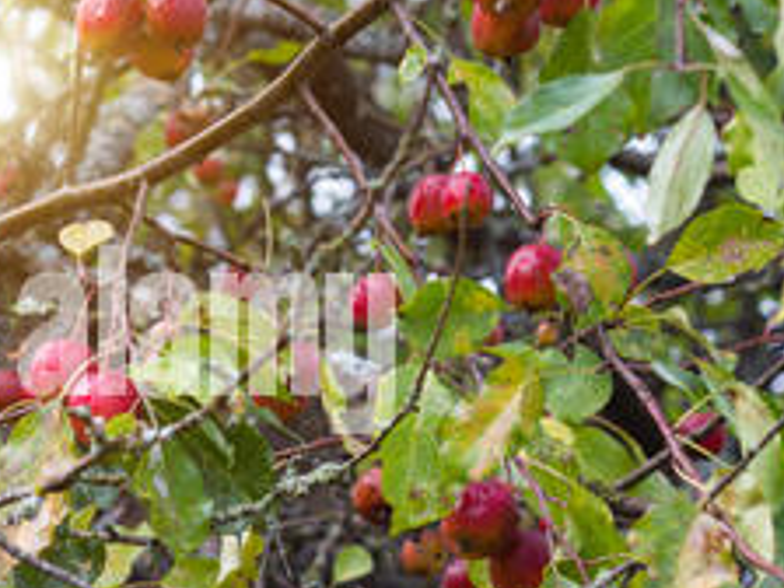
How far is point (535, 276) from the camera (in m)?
1.082
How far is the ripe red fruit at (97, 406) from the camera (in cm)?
103.3
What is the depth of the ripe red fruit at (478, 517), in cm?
102.7
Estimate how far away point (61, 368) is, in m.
1.064
